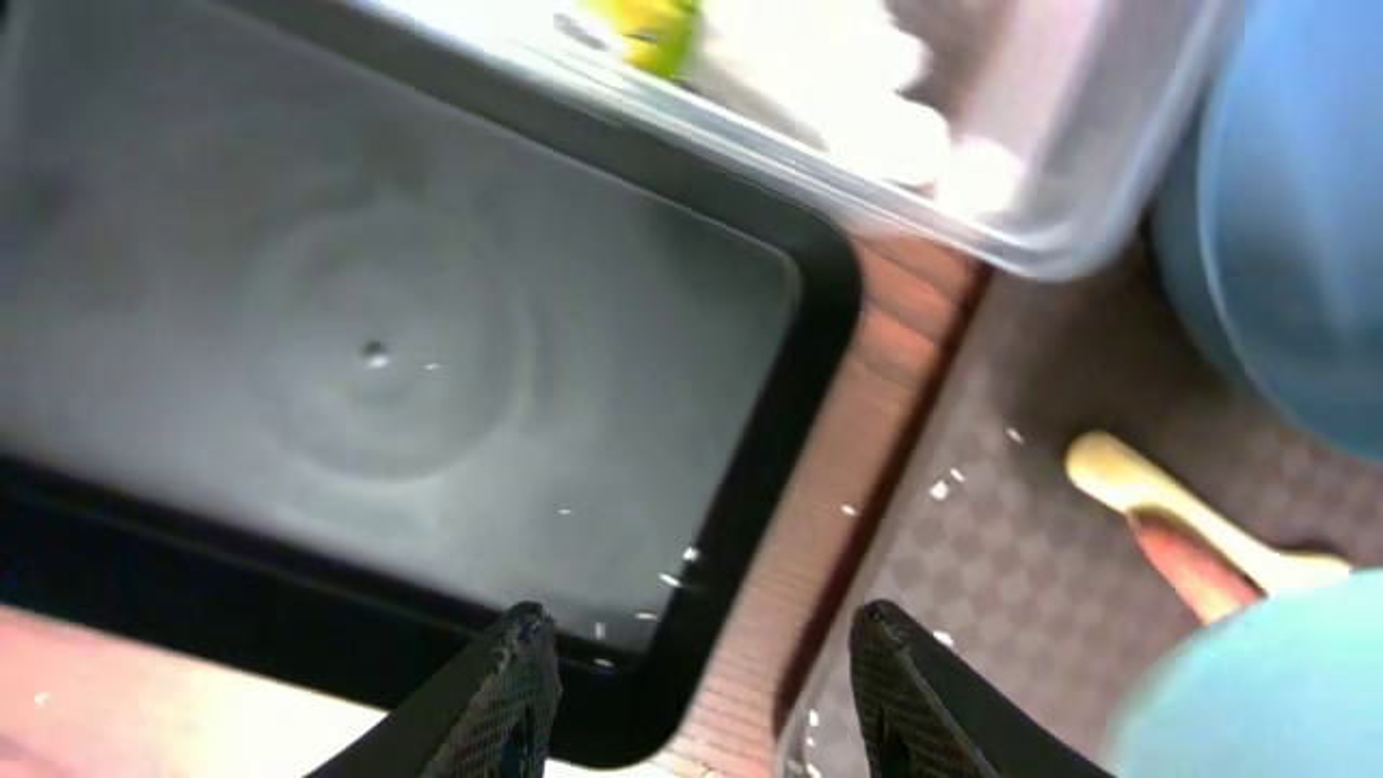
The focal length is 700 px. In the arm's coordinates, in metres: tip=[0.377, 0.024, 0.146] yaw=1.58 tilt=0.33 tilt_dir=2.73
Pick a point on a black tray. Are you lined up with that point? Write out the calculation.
Black tray: pixel (390, 368)
Going straight down, the gripper lands at: (632, 420)
Gap right in the image ≈ -0.081 m
Gap up in the image ≈ 0.019 m
Image right, in the arm's axes = (cos(yaw), sin(yaw)) = (cos(1.58), sin(1.58)) = (-0.009, 1.000)
Image up, in the arm's axes = (-sin(yaw), cos(yaw)) = (-1.000, -0.009)
Move = gap right * image right + gap up * image up = -0.081 * (-0.009, 1.000) + 0.019 * (-1.000, -0.009) = (-0.018, -0.081) m
Goal = tip + move = (0.377, 0.024) + (-0.018, -0.081) = (0.359, -0.057) m
Distance to move = sqrt((-0.018)^2 + (-0.081)^2) = 0.083 m
Lined up (within 0.02 m)? 0.083 >= 0.02, so no
